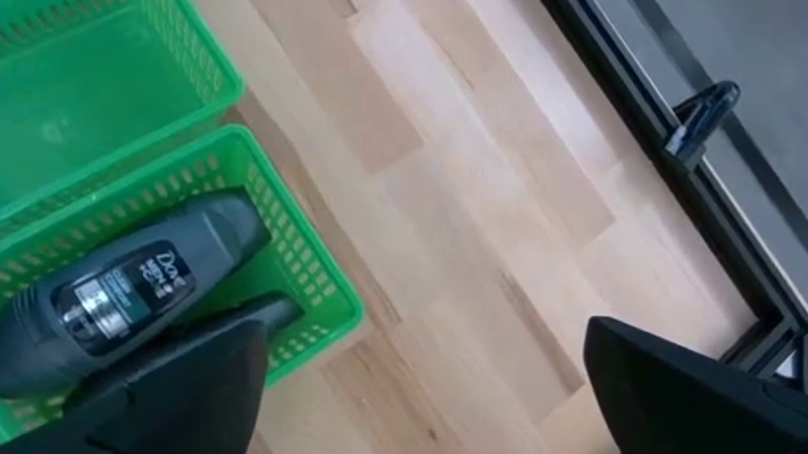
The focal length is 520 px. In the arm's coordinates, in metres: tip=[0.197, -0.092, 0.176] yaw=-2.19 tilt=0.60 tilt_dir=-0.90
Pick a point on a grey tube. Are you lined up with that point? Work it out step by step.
Grey tube: at (123, 300)
Spot straight below the gripper: (346, 364)
Gap right in the image ~ -0.097 m
Gap up in the image ~ 0.023 m
Image right, in the arm's axes = (cos(yaw), sin(yaw)) = (cos(-2.19), sin(-2.19)) = (-0.580, -0.814)
Image up, in the arm's axes = (-sin(yaw), cos(yaw)) = (0.814, -0.580)
Move = gap right * image right + gap up * image up = -0.097 * (-0.580, -0.814) + 0.023 * (0.814, -0.580) = (0.075, 0.066) m
New position = tip + move = (0.197, -0.092) + (0.075, 0.066) = (0.272, -0.026) m
Length of the move = sqrt(0.075**2 + 0.066**2) = 0.100 m
Lined up (within 0.02 m)? 0.100 >= 0.02, so no
